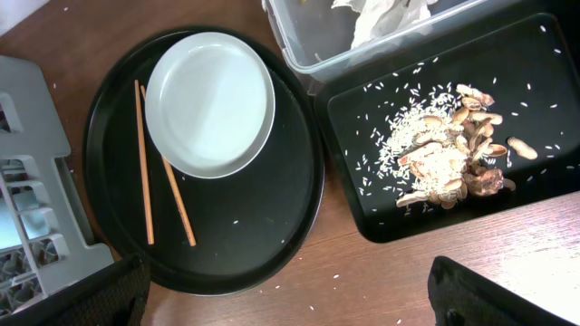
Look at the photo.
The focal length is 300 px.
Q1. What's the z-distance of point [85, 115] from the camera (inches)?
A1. 18.1 in

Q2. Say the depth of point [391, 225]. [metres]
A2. 0.352 m

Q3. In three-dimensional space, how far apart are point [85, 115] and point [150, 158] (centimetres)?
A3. 13.9 cm

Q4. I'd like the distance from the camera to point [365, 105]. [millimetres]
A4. 356 mm

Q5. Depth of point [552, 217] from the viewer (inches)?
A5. 12.3 in

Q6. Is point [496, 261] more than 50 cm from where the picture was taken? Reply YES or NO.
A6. NO

